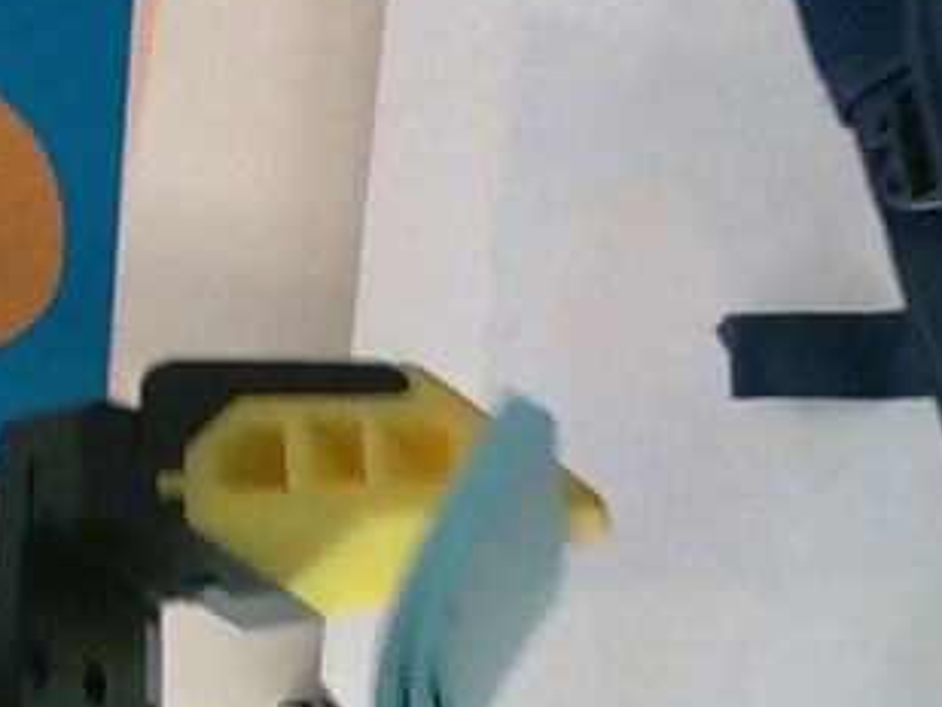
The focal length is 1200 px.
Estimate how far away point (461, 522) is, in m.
0.160
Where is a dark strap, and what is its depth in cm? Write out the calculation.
Position in the image: (791, 355)
Edge pixels: (824, 315), (824, 397)
Apparent size = 397 - 315 = 82 px
Actual size ≈ 2.3 cm
Depth = focal length * actual size / apparent size = 1200 * 2.3 / 82 = 33.7 cm
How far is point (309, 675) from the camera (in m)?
0.839
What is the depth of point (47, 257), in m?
0.702
